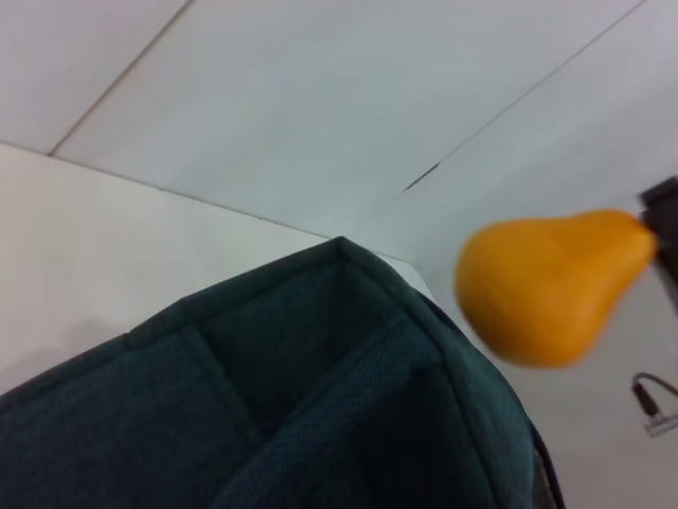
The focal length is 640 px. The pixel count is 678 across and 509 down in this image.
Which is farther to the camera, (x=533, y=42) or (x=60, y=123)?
(x=533, y=42)

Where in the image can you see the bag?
(318, 424)

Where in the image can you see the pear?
(547,285)

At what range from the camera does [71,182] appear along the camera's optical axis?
1.440ft

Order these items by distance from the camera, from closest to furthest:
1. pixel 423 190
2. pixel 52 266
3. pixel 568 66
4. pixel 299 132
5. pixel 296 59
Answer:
pixel 52 266 < pixel 296 59 < pixel 299 132 < pixel 568 66 < pixel 423 190

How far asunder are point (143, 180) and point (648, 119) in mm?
694

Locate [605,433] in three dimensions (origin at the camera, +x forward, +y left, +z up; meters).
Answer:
(1.421, -0.596, -0.383)

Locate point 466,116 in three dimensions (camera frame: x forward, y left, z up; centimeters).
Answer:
(63.9, -13.3, 14.0)

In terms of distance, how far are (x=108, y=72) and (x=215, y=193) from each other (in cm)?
17.8

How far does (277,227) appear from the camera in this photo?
654mm

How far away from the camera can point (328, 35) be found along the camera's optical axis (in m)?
0.452

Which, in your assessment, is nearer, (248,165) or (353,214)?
(248,165)

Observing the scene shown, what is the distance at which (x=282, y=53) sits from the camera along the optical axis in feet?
1.467

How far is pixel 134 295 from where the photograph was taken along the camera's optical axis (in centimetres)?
42.1

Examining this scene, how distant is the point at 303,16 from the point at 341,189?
24.3 cm

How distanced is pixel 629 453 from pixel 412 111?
110.9 cm

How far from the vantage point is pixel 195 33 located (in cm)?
39.9

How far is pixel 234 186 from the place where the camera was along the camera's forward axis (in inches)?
22.18

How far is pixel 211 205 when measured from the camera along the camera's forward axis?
0.574m
